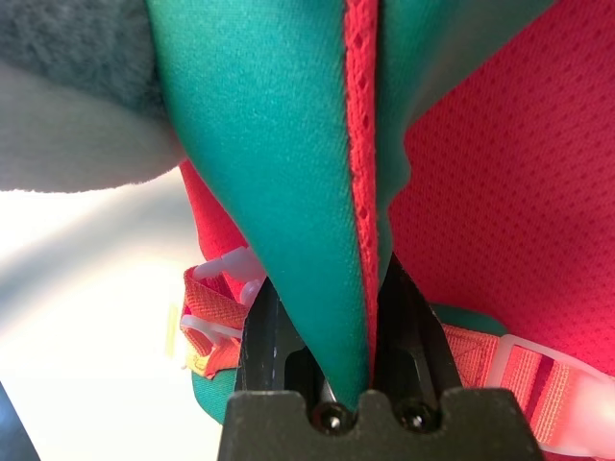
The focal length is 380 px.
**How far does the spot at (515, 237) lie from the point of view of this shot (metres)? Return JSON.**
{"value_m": 0.124}

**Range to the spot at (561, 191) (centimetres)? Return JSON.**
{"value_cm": 11.3}

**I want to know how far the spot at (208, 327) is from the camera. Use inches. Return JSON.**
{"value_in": 5.2}

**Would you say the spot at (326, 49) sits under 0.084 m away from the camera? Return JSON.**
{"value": true}

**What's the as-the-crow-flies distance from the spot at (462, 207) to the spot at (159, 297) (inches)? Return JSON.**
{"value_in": 9.2}

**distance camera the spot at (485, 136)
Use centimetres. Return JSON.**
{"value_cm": 11.2}

